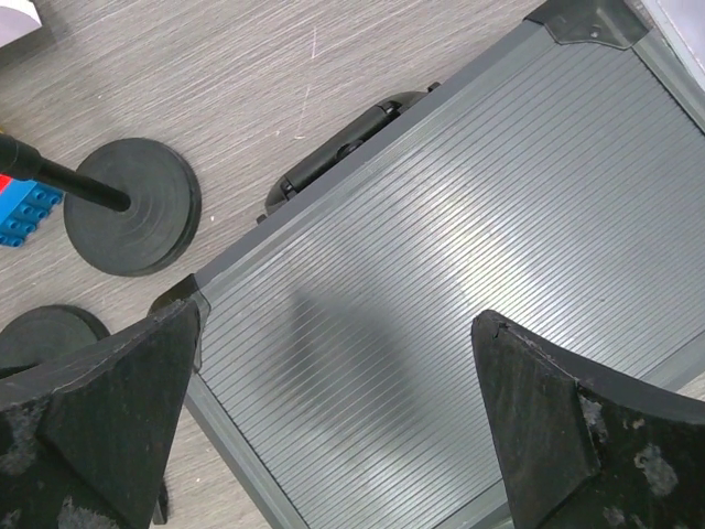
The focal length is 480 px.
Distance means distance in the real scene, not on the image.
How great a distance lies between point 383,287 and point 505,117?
0.111 metres

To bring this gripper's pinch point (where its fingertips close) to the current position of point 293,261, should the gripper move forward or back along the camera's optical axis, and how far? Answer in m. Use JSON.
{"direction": "forward", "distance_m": 0.108}

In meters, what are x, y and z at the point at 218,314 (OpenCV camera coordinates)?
(-0.073, 0.027, 0.259)

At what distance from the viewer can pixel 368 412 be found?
25.2 centimetres

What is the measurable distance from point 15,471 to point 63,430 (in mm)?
11

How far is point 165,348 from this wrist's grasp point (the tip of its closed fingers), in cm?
5.0

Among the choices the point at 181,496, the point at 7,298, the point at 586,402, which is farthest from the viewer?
the point at 7,298

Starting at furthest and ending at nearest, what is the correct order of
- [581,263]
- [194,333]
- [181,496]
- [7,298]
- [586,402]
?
[7,298] → [181,496] → [581,263] → [194,333] → [586,402]

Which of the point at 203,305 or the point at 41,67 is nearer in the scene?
the point at 203,305

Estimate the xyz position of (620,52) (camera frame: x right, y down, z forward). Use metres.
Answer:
(0.141, -0.111, 0.251)

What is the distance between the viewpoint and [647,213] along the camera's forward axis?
248 millimetres

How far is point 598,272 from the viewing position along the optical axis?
24.8 centimetres

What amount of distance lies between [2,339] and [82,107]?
20.5 cm

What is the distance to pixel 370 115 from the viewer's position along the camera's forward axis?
35.6cm

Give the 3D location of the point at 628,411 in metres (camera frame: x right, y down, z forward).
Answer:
(0.042, 0.022, 0.073)

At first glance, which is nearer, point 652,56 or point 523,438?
point 523,438

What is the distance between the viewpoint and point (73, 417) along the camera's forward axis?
0.080 metres

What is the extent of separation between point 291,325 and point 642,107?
21.7 cm

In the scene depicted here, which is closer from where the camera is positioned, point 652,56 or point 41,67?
point 652,56

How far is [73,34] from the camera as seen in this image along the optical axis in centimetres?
41.4

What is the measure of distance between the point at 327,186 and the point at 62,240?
10.57 inches

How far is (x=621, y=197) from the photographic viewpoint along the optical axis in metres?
0.249

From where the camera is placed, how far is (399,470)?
250mm

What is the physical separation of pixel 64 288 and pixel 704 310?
44.4cm

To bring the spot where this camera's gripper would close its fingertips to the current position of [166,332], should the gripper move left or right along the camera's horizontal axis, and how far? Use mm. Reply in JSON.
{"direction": "left", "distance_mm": 42}

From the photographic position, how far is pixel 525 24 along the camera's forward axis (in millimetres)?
259

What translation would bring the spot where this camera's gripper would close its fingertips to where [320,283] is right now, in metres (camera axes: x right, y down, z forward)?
(-0.011, -0.007, 0.107)
